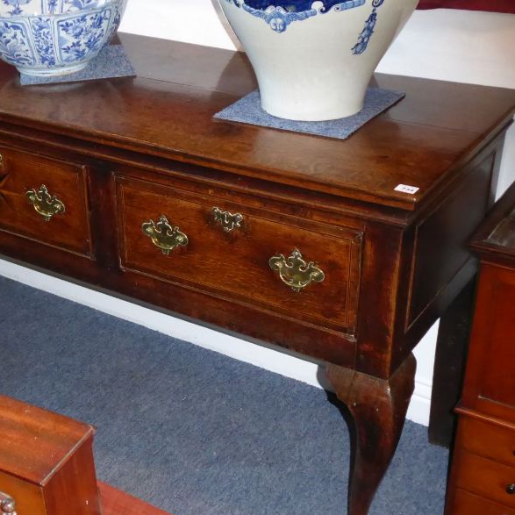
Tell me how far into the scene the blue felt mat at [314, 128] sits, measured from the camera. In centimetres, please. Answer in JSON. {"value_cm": 271.0}
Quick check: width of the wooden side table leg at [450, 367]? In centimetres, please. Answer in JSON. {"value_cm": 6.9}
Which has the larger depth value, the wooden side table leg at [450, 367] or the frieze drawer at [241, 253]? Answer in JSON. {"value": "wooden side table leg"}
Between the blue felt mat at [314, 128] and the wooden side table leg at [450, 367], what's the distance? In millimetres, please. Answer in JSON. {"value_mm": 812}
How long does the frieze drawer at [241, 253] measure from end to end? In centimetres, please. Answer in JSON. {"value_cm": 48.1}
